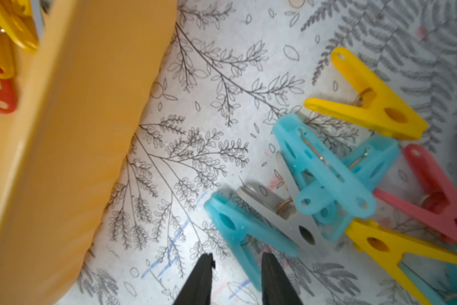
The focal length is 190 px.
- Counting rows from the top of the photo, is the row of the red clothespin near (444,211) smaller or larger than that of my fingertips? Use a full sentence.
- The row number is smaller for the red clothespin near (444,211).
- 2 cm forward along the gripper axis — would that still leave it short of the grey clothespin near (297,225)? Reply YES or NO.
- NO
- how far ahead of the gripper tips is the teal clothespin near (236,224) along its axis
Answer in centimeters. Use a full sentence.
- For the fingertips to be even with the teal clothespin near (236,224), the arm must advance 1.5 cm.
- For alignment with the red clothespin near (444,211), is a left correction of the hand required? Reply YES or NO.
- NO
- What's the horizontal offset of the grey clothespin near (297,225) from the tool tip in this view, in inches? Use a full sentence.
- The sideways correction needed to align the end effector with the grey clothespin near (297,225) is 1.2 in right.
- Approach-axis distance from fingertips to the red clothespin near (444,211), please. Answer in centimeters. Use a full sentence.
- The forward offset of the red clothespin near (444,211) from the gripper's fingertips along the gripper's pointing direction is 0.6 cm.
